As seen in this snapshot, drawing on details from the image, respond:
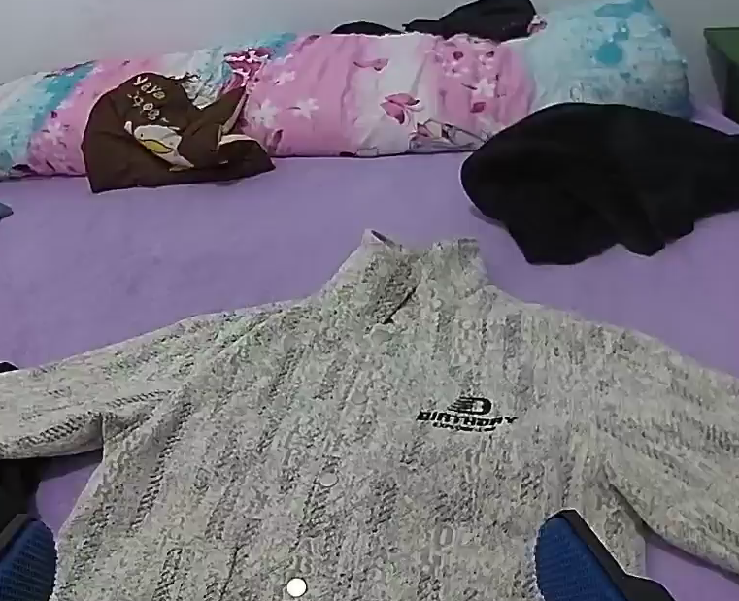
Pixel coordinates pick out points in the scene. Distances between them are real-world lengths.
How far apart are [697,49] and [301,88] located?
1029 millimetres

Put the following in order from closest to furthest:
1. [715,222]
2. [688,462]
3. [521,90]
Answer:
1. [688,462]
2. [715,222]
3. [521,90]

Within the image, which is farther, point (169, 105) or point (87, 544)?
point (169, 105)

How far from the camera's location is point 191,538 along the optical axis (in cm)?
50.7

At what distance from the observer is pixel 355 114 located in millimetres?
1155

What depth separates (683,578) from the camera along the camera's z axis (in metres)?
0.408

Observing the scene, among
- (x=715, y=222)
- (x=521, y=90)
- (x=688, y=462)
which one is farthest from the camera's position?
(x=521, y=90)

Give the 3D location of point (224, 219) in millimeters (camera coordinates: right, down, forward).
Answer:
(-256, -147, 1046)

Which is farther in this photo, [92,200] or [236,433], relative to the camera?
[92,200]

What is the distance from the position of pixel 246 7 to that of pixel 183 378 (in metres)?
1.179

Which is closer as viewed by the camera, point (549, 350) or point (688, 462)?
point (688, 462)

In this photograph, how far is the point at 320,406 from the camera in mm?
609

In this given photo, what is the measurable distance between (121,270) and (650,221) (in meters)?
0.842

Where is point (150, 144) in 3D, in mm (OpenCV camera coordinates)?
(-460, -344, 1195)

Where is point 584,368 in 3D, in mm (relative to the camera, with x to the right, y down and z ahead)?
(224, 66, 592)

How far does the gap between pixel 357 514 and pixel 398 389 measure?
0.154 metres

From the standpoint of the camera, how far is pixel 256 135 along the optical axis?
47.31 inches

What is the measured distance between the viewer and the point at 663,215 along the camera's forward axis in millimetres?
792

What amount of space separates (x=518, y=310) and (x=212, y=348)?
368mm

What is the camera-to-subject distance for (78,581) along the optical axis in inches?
18.56

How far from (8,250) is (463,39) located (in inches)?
42.60

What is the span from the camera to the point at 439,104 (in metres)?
1.126

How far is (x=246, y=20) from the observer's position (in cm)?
147.0
